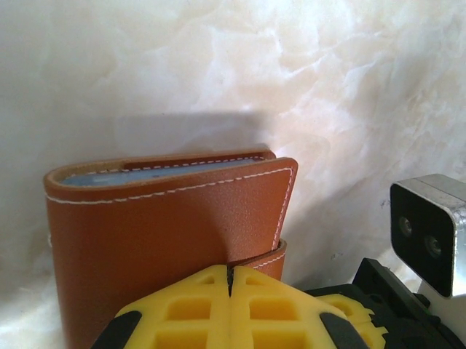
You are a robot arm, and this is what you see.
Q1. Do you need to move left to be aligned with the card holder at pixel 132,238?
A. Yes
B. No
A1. A

